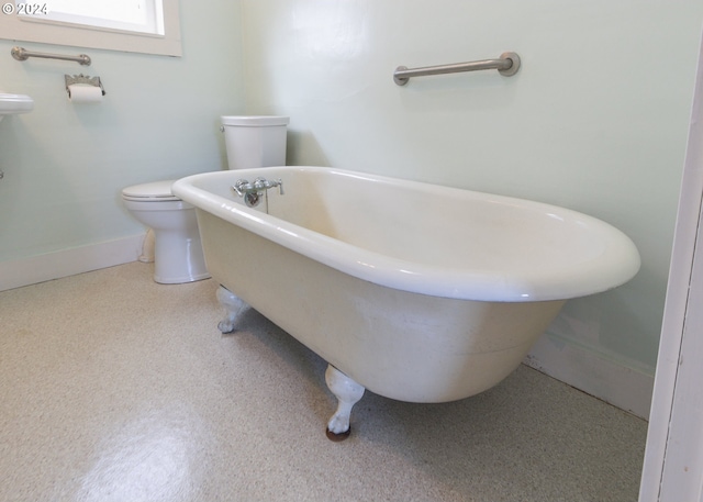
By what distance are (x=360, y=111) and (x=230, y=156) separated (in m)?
0.77

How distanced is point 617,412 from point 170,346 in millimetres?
1432

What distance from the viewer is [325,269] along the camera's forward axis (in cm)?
91

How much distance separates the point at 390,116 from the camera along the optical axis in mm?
1675

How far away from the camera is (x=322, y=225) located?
71.9 inches

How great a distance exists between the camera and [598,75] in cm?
110

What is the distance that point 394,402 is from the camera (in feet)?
3.97

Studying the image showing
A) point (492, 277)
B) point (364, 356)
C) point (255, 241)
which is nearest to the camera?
point (492, 277)

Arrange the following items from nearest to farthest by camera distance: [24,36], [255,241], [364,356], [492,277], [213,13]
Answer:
[492,277], [364,356], [255,241], [24,36], [213,13]

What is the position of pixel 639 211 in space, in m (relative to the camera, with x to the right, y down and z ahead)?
(0.76, -0.10, 1.09)

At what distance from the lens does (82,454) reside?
100 centimetres

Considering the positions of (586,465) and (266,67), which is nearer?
(586,465)

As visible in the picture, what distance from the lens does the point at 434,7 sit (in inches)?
56.8

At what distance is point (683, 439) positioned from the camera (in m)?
0.38

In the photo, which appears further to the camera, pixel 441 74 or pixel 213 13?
pixel 213 13

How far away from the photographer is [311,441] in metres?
1.06

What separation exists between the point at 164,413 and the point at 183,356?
291 millimetres

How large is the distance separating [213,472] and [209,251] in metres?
0.74

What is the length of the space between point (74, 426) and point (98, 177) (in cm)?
135

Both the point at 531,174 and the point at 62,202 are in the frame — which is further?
the point at 62,202

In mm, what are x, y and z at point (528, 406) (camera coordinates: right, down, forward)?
(512, 450, 1200)

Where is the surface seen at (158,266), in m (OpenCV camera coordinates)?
(-0.92, 0.07, 1.98)

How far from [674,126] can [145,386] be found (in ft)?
5.22
